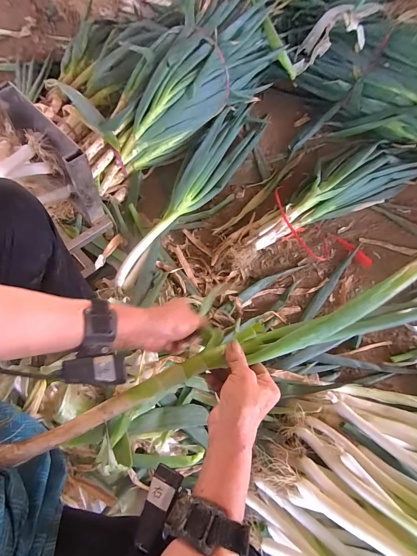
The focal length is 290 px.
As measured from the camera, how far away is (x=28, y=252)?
0.408m

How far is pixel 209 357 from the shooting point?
1.210 ft

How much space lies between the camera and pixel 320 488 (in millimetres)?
541

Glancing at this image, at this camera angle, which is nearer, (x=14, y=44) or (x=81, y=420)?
(x=81, y=420)

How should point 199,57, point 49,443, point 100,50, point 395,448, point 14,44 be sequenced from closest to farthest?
point 49,443
point 395,448
point 199,57
point 100,50
point 14,44

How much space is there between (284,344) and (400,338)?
0.670 m

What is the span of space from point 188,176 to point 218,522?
0.887 meters

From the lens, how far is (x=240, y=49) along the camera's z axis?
101.9 cm

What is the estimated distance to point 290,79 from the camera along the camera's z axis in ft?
3.910

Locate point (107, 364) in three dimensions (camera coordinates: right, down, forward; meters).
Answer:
(-0.118, 0.103, 0.314)

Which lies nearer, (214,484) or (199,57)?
(214,484)

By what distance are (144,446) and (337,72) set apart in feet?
4.317

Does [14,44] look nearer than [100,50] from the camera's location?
No

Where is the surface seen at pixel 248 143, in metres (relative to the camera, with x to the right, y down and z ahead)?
(0.127, -0.456, 1.117)

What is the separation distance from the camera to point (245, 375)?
1.043 feet

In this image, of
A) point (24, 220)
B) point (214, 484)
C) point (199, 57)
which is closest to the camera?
point (214, 484)

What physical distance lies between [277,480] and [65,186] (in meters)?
0.784

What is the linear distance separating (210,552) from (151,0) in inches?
59.80

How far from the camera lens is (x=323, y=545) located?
0.528 metres

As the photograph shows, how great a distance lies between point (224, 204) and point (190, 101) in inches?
12.26

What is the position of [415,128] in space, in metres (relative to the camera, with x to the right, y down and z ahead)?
(0.691, -0.488, 1.140)

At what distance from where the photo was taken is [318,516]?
1.934 feet

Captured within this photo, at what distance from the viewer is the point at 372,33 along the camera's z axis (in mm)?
1130
